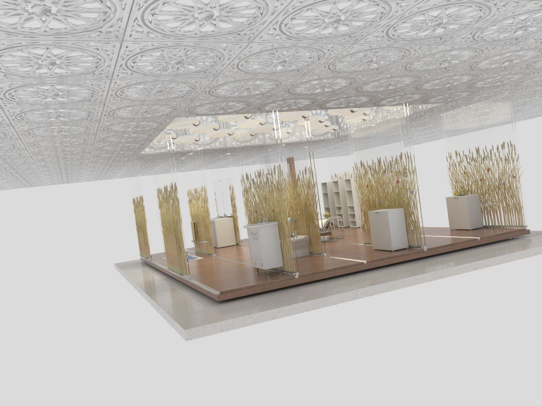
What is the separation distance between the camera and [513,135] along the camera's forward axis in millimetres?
9042

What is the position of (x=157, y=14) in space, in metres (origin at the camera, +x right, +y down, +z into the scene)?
(-0.90, -1.50, 3.73)

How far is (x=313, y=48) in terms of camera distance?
5.15 metres

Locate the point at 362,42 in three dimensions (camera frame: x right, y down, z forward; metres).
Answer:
(1.01, -1.76, 5.14)

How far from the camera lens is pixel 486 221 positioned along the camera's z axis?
9875 millimetres

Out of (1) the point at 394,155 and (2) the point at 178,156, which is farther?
(2) the point at 178,156

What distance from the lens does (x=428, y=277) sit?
6878mm

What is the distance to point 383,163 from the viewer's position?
879cm

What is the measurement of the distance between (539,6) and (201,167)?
783cm

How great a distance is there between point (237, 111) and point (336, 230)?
6701 mm

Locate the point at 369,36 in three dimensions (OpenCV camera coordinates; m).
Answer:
(1.04, -1.77, 4.97)

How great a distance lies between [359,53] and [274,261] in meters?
3.40

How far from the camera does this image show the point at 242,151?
846 centimetres

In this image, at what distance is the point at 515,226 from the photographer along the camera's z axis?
30.4ft

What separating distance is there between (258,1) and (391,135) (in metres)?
5.26

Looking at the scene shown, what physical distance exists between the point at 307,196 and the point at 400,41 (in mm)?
4183

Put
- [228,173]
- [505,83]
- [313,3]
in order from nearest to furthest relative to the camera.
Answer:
[313,3] → [505,83] → [228,173]

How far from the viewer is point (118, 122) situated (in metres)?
7.77

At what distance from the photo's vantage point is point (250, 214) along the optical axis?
8.50 meters

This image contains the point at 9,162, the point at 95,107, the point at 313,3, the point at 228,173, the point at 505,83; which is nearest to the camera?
the point at 313,3

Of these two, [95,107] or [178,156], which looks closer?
[95,107]

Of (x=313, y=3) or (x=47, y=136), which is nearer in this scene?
(x=313, y=3)

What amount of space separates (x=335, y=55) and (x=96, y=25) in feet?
9.17
